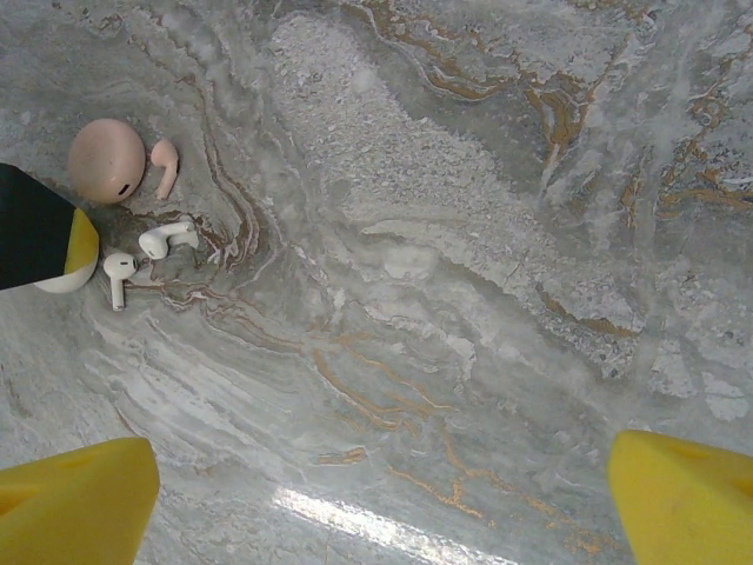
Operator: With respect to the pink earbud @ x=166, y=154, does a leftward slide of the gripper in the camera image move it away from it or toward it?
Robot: toward it
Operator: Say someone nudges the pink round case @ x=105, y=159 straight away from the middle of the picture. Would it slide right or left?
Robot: left
